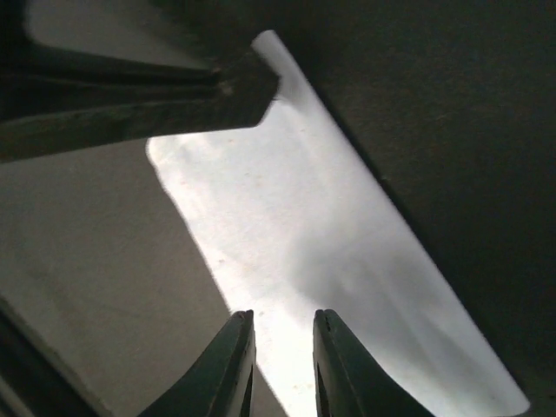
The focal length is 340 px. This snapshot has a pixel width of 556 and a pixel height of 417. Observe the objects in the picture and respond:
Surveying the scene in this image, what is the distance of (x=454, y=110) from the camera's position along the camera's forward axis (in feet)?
0.319

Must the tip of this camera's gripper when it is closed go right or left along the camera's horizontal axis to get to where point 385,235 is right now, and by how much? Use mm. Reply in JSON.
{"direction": "right", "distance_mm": 32}

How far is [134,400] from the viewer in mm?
155

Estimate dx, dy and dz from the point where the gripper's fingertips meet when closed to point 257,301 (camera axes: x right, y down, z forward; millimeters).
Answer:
(-9, 1, 31)

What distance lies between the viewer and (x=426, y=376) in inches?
4.19

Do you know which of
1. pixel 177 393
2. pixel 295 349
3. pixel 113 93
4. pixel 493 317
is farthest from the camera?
pixel 295 349

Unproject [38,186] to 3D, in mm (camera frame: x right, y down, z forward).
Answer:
(-117, -12, 166)

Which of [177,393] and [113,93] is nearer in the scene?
[177,393]

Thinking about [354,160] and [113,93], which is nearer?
[113,93]

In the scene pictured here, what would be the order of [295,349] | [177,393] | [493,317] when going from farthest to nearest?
[295,349], [493,317], [177,393]

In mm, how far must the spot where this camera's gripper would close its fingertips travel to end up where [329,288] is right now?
26

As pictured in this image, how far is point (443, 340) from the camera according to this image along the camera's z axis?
10.4cm

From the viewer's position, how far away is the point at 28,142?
66mm

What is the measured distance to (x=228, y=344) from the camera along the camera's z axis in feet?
0.231

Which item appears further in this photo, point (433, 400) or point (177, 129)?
point (433, 400)

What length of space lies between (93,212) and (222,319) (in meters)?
0.078

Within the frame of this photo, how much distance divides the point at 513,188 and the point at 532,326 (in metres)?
0.039

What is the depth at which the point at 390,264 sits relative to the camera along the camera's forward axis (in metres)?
0.107

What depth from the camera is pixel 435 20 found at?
0.097 meters

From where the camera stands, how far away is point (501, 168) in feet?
0.309

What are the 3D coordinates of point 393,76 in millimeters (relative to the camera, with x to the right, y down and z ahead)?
(36, -41, 102)

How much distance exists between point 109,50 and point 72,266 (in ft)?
0.328

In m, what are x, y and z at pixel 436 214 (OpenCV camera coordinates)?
(0.049, 0.001, 0.101)

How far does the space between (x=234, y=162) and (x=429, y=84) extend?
6.8cm

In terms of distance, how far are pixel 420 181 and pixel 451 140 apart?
14mm

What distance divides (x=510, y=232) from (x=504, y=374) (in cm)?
4.2

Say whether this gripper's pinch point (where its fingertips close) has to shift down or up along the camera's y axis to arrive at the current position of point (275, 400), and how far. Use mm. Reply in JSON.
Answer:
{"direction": "down", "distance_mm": 39}
